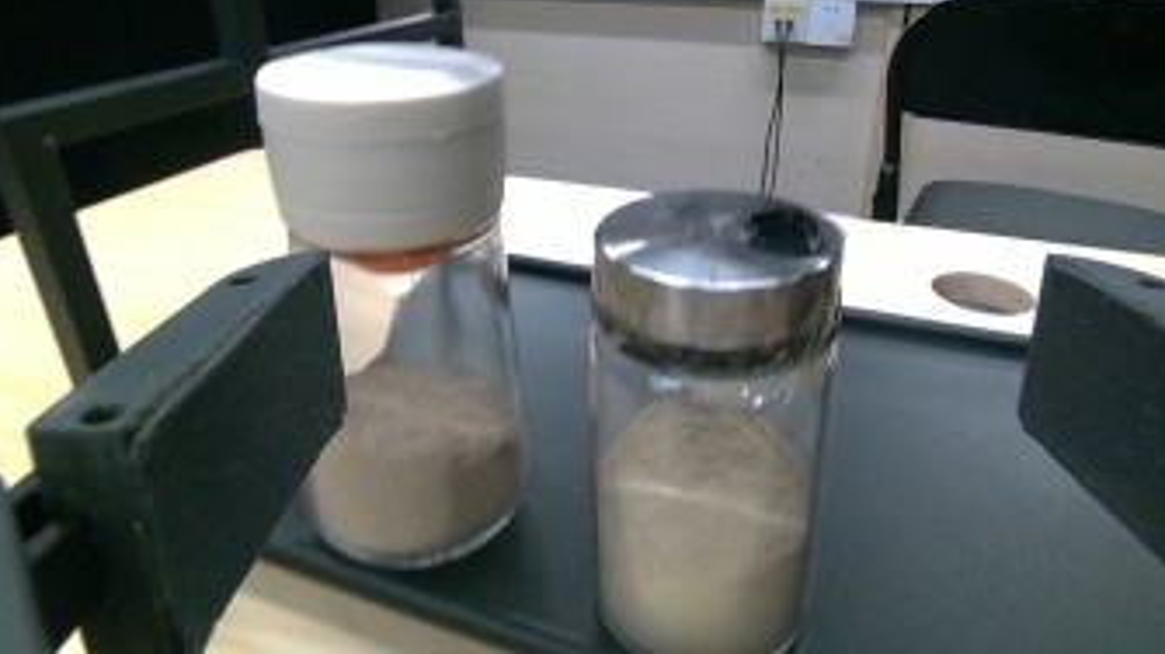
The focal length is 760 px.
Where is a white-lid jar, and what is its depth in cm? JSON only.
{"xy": [398, 297], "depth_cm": 18.3}
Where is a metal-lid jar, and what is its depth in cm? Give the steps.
Location: (714, 422)
Edges: (596, 422), (822, 422)
Span in pixels = 822 - 596 = 226 px
Physical span ≈ 5.1 cm
Distance from the camera = focal length * physical span / span in pixels = 760 * 5.1 / 226 = 17.2 cm
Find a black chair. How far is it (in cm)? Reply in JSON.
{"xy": [1107, 116], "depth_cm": 85.2}
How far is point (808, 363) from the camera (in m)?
0.157
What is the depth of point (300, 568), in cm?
23.8
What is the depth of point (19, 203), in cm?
18.8
